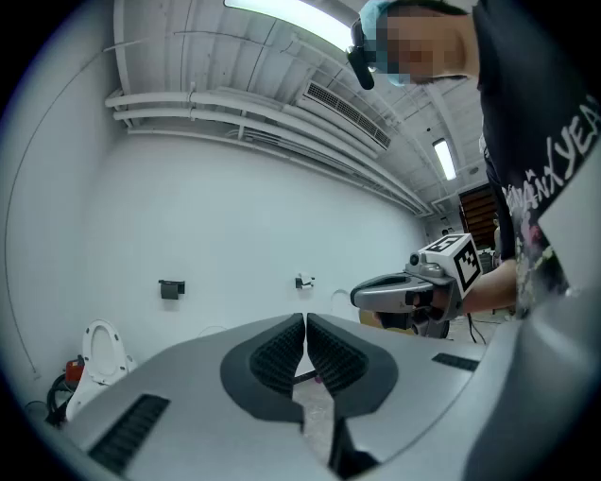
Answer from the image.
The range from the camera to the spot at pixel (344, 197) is 80.7 in.
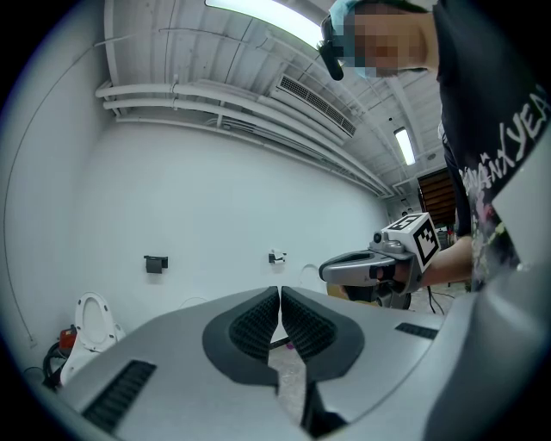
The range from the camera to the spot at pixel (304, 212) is 70.1 in.
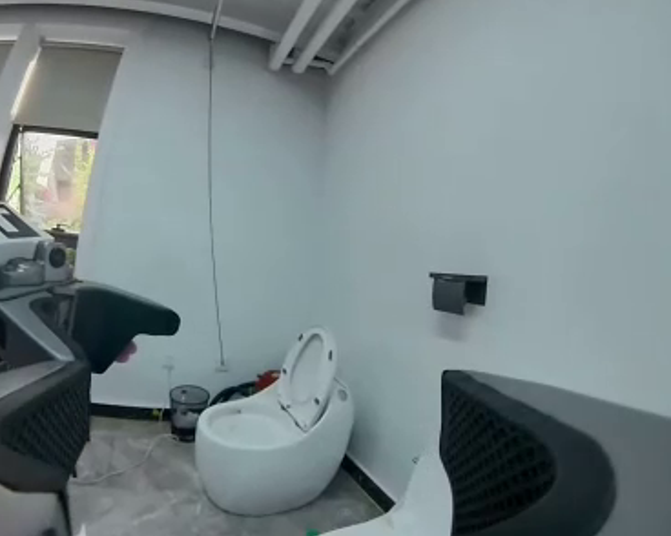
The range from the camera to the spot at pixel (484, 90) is 37.6 in.
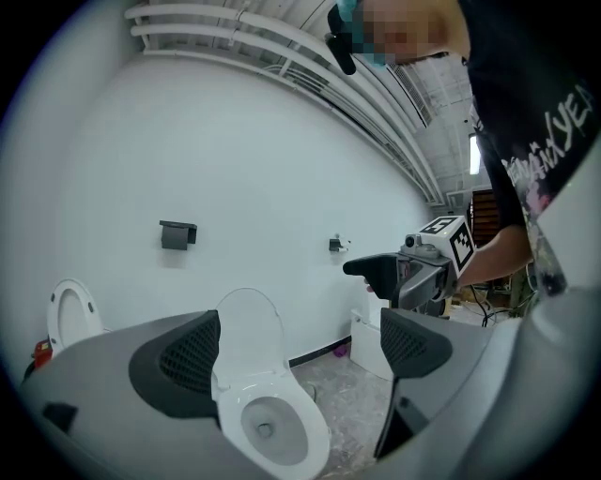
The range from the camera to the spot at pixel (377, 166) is 68.1 in.
